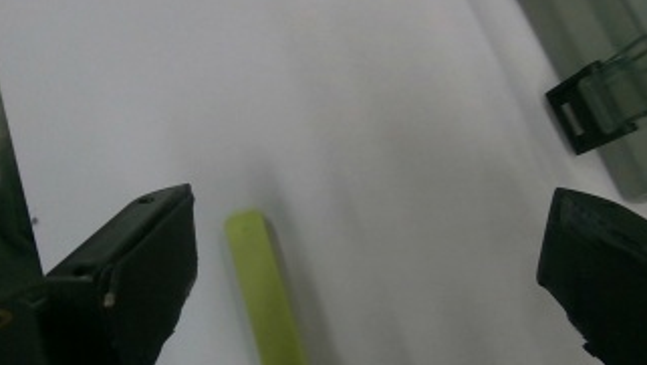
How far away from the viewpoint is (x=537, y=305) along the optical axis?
0.154 m

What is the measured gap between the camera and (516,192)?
0.533ft

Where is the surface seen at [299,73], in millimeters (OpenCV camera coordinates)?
(-9, -42, 168)

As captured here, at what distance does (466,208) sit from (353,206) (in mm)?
42

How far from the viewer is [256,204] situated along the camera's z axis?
6.16 inches

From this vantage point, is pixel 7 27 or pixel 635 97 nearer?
pixel 635 97

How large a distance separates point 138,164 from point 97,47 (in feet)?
0.163

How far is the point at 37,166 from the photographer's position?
0.155 m

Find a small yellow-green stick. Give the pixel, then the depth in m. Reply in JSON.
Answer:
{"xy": [271, 313], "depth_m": 0.141}

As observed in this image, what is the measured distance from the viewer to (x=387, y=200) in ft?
0.522

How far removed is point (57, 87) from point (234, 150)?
0.070 m

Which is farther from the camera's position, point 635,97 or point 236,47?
point 236,47

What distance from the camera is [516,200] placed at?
16.2cm

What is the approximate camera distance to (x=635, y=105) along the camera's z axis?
0.139 metres

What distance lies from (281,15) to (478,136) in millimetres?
90

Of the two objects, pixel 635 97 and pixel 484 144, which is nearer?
pixel 635 97

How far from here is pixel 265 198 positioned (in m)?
0.157

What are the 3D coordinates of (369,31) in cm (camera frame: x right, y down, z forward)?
(1.8, -6.0, 17.4)
